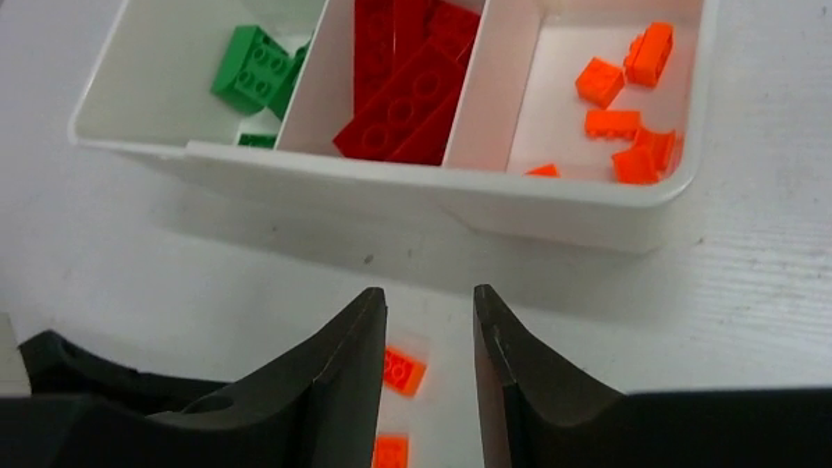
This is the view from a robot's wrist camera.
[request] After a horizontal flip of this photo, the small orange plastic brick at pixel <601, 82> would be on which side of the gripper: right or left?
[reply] left
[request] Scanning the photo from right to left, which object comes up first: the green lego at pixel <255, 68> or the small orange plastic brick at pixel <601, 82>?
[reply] the small orange plastic brick
